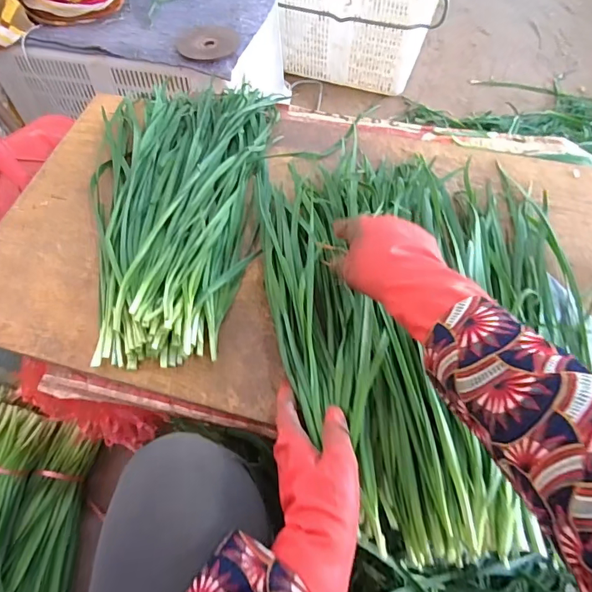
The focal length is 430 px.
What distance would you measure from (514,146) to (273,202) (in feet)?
1.301

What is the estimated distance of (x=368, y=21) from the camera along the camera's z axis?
103.2 cm

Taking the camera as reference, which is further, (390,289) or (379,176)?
(379,176)

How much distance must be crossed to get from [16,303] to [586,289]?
70.2 cm

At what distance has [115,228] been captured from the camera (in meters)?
0.492

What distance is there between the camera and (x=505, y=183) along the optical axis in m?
0.612

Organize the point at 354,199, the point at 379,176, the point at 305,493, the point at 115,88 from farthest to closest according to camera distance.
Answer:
the point at 115,88
the point at 379,176
the point at 354,199
the point at 305,493

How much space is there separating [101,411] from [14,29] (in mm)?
797

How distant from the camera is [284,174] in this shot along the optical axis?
24.30 inches

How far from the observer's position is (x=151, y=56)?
2.513 feet

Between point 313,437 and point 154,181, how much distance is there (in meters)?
0.376

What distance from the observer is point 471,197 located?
59.5cm

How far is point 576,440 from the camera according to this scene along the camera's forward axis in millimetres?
256

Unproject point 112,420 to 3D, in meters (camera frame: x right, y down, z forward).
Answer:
(-0.311, 0.200, 0.739)

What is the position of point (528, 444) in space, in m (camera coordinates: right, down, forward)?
(0.132, 0.081, 0.274)

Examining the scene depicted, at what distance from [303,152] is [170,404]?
1.317 feet

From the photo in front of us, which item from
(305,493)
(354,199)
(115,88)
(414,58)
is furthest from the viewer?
(414,58)

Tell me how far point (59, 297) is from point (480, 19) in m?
1.636

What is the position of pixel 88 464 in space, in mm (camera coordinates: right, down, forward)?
(-361, 280, 768)

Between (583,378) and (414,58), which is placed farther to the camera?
(414,58)

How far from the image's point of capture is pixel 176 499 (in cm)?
36.5

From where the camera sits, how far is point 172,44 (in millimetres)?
779

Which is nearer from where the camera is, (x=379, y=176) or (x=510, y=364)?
(x=510, y=364)
